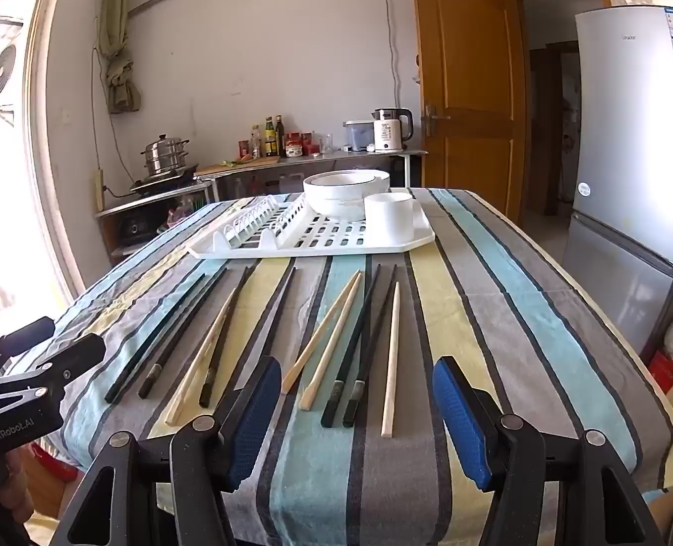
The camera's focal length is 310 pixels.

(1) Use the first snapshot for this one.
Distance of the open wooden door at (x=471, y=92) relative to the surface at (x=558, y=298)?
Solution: 1.665 metres
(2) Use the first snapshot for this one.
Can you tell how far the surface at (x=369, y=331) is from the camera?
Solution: 0.269 metres
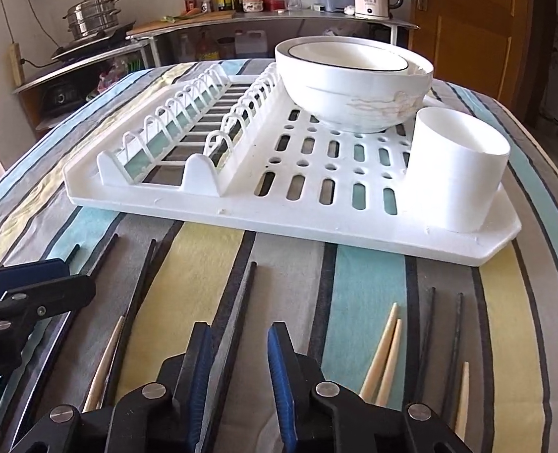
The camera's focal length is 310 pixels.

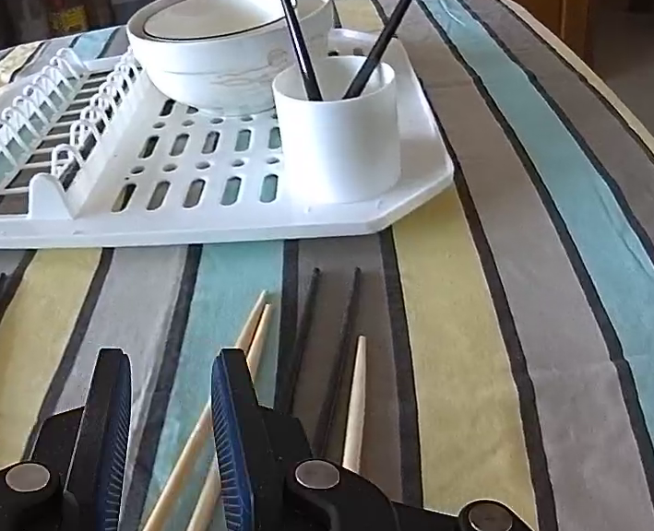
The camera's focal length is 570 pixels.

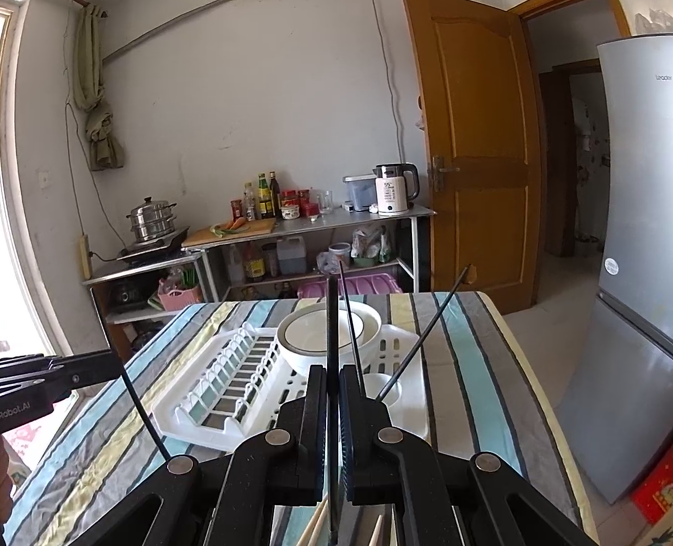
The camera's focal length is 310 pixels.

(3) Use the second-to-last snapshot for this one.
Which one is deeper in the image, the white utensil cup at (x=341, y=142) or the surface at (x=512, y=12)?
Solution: the surface at (x=512, y=12)
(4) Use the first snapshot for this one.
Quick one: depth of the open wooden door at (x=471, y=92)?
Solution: 1.429 metres
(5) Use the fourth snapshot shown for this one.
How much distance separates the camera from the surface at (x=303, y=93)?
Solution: 1.580 metres
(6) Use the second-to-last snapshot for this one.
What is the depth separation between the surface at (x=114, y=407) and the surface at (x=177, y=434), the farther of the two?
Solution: 0.123 metres
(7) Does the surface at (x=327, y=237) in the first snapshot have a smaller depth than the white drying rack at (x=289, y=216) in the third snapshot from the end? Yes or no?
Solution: no
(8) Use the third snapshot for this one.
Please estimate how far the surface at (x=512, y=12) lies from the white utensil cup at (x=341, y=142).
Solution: 0.420 metres
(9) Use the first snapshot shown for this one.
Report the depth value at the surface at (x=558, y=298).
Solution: 0.281 metres
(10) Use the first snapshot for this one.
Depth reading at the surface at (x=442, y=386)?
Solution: 0.100 metres
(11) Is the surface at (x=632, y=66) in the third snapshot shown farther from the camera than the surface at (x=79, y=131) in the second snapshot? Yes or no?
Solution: yes
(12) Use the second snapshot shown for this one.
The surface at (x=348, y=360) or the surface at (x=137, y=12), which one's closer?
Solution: the surface at (x=348, y=360)
